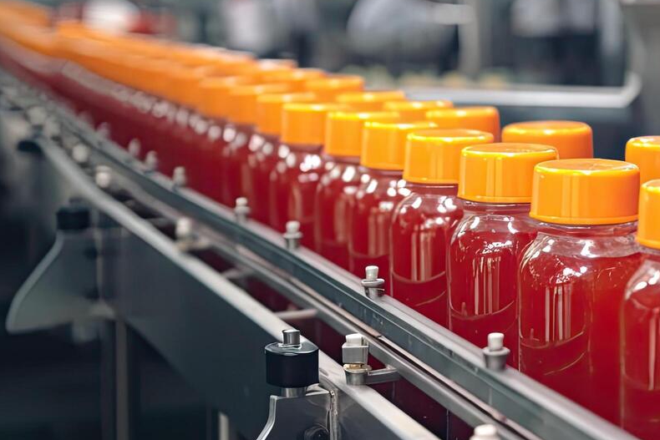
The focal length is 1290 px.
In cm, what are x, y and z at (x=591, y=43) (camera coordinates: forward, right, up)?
(902, 184, 124)

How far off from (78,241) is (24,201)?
1.06m

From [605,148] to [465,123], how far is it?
0.86 metres

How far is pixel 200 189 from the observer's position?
1422 millimetres

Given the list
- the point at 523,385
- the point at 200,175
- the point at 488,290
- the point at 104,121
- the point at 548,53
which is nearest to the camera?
the point at 523,385

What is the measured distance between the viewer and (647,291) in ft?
1.93

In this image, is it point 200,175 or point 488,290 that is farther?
point 200,175

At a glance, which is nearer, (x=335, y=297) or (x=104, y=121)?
(x=335, y=297)

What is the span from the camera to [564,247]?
2.18 feet

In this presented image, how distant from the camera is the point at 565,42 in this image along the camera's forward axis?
909 centimetres

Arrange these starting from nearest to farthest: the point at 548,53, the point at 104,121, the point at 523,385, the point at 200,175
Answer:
1. the point at 523,385
2. the point at 200,175
3. the point at 104,121
4. the point at 548,53

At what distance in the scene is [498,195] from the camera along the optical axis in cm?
74

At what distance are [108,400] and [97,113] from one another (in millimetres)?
576

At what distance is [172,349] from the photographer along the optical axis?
1.21 metres

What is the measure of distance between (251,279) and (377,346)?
333 mm

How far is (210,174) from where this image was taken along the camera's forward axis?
1376 millimetres

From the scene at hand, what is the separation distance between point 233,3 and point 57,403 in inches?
200

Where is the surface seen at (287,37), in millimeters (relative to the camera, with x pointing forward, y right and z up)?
(7547, -245, 1069)

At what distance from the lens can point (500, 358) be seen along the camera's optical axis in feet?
2.11

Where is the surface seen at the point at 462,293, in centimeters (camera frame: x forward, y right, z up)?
(76, 8, -4)

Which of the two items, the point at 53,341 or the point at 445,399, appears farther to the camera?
the point at 53,341

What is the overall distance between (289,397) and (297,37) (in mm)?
6739

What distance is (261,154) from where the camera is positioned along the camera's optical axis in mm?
1186
